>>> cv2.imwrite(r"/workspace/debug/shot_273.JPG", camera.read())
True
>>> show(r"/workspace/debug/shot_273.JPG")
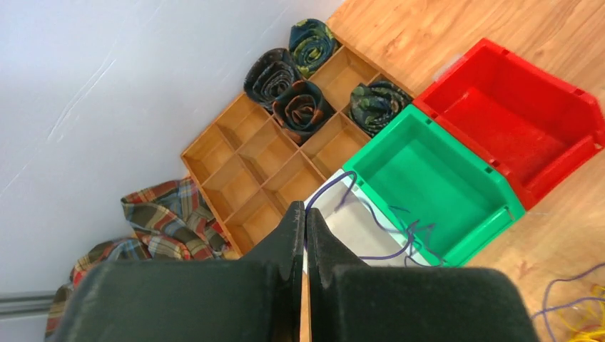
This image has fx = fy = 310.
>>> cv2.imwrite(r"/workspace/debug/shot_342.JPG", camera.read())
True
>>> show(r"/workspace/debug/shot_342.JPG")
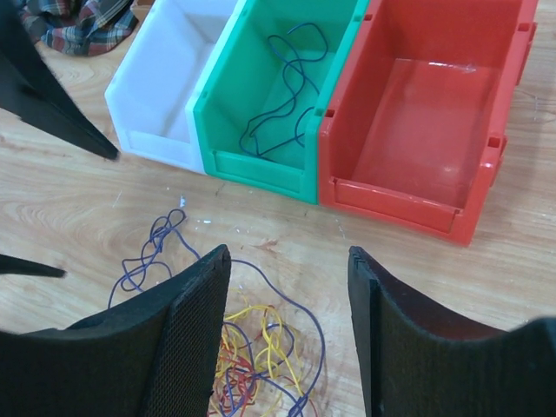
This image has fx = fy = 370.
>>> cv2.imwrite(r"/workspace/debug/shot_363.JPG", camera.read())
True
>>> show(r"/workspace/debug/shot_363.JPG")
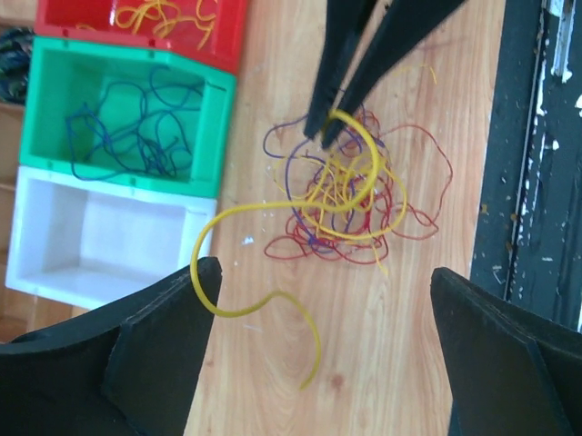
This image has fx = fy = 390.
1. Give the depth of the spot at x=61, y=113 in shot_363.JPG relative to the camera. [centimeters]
41.6
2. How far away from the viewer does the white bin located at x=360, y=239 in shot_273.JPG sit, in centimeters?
44.5
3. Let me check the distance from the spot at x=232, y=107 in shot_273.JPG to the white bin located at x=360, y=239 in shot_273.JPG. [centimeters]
32.2
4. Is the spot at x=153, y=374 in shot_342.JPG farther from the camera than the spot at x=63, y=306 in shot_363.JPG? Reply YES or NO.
NO.
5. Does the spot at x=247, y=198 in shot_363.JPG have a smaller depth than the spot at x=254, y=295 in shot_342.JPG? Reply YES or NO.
NO.
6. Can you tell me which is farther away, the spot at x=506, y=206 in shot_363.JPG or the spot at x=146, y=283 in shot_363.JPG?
spot at x=146, y=283 in shot_363.JPG
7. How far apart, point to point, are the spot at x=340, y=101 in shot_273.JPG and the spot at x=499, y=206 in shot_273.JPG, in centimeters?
28.1
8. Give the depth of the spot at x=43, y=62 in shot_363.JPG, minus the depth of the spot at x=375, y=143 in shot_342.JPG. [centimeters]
5.2
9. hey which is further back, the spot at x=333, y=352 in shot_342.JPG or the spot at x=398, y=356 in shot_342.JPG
spot at x=333, y=352 in shot_342.JPG
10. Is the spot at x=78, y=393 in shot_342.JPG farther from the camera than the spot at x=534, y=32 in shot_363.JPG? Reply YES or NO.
NO.
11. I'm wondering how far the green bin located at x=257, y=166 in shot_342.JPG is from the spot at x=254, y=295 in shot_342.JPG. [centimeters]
11.6
